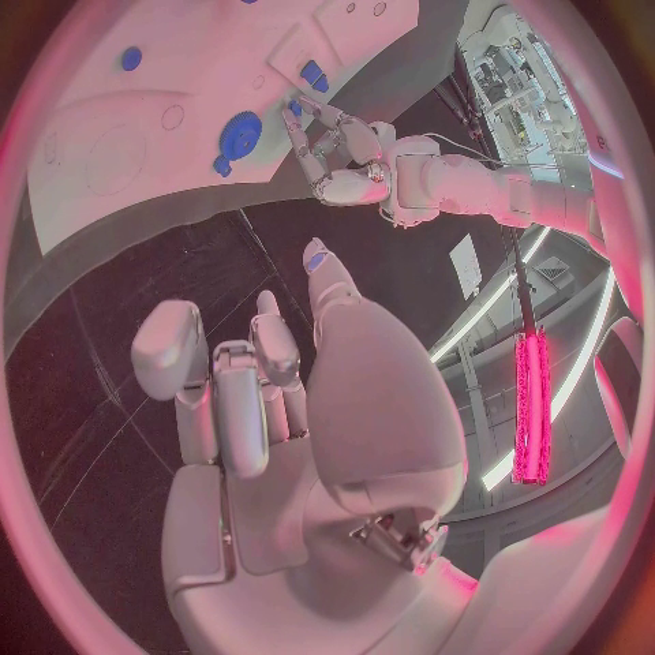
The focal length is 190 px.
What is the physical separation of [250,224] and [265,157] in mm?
646

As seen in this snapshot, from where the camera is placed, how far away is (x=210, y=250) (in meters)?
0.699

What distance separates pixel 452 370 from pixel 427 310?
1.815 meters

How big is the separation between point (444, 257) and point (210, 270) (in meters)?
1.210

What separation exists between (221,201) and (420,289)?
1.020 meters

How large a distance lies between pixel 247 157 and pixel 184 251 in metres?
0.581

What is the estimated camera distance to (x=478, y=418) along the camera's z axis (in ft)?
4.657

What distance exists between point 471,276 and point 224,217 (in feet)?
4.761

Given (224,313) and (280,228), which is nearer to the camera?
(224,313)

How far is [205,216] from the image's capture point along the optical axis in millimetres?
269

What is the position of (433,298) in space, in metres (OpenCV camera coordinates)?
(0.663, -0.134, 0.978)

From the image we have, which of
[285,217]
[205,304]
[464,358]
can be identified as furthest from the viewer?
[464,358]

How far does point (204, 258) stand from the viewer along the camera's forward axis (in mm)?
672

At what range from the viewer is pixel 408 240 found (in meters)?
0.887

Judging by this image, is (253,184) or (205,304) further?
(205,304)

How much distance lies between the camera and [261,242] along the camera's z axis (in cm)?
87.8

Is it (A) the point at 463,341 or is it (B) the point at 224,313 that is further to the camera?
(A) the point at 463,341

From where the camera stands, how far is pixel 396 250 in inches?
35.61

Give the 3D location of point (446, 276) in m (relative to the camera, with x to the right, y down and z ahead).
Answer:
(0.748, -0.240, 0.941)

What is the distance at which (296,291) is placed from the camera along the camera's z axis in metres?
0.948

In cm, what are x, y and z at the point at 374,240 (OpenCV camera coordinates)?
(26.8, -34.8, 87.9)

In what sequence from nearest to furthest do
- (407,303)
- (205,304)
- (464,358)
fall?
1. (205,304)
2. (407,303)
3. (464,358)

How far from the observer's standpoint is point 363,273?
0.935 meters
